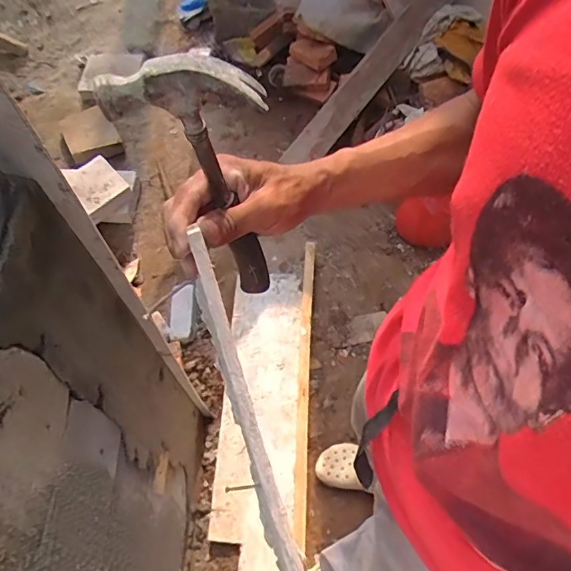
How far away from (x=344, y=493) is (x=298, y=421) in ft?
0.683

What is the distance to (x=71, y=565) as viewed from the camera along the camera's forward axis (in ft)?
1.911

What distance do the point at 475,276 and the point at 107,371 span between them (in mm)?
542

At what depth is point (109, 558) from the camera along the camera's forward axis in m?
0.700

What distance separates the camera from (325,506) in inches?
47.91

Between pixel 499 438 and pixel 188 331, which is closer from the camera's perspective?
pixel 499 438

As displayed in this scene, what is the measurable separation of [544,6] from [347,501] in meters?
1.195

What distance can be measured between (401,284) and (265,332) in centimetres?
48.9

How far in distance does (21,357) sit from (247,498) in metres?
0.920

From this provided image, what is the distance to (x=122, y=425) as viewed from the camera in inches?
29.41

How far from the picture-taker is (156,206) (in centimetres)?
182.8

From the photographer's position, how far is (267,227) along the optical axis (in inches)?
15.45

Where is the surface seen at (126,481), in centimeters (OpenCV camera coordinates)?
(-25.2, 31.1, 77.0)

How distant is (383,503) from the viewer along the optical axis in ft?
1.852

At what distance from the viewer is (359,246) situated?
5.229 feet

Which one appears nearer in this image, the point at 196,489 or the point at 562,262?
the point at 562,262

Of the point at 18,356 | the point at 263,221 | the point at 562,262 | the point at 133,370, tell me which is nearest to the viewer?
the point at 562,262

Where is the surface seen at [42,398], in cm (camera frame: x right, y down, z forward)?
(-26.0, 12.1, 51.6)

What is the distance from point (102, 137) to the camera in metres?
2.047

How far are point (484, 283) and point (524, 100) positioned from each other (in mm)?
99

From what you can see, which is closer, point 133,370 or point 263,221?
point 263,221

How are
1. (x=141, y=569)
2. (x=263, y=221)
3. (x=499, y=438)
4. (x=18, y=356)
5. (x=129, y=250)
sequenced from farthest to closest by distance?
1. (x=129, y=250)
2. (x=141, y=569)
3. (x=18, y=356)
4. (x=263, y=221)
5. (x=499, y=438)

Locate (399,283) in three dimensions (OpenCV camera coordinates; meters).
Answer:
(0.375, -0.007, 1.585)
